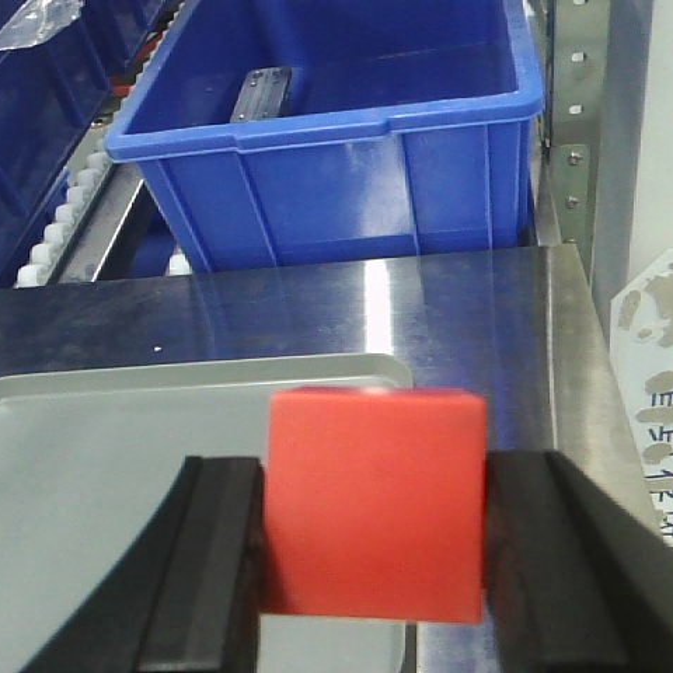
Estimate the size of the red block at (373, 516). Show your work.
Actual span ≈ 3.6 cm
Edge pixels: (371, 618), (377, 388)
Apparent span = √((377 − 371)² + (618 − 388)²) = 230 px
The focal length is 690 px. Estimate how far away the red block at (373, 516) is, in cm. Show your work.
Depth = focal length × actual span ÷ apparent span = 690 × 3.6 ÷ 230 = 10.8 cm
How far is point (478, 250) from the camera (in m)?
0.603
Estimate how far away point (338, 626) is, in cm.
34.8
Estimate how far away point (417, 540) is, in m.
0.105
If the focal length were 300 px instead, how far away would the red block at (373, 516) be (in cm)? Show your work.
Depth = focal length × actual span ÷ apparent span = 300 × 3.6 ÷ 230 = 4.7 cm
